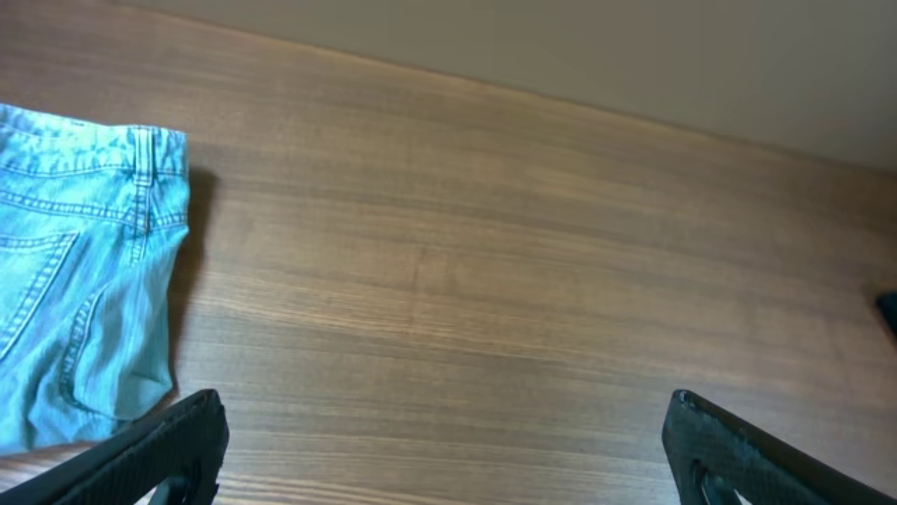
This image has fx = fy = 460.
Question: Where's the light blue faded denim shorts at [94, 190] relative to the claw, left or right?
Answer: Looks like left.

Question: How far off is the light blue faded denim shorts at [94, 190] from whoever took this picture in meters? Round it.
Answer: 0.36 metres or so.

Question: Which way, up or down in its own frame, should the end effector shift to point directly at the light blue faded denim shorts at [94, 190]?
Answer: You'd move down.

